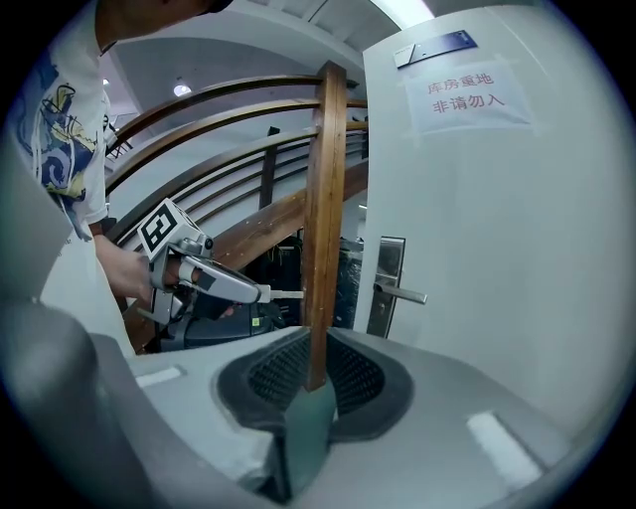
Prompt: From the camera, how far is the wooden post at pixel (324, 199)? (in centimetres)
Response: 71.1 centimetres

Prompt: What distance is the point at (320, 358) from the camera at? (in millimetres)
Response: 875 millimetres

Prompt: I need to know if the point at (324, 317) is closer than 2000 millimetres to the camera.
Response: yep

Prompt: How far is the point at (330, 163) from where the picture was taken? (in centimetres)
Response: 69.8 centimetres

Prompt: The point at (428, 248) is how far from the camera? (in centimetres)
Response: 30.5 centimetres

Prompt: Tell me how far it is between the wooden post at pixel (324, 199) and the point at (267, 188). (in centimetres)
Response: 146.2 centimetres

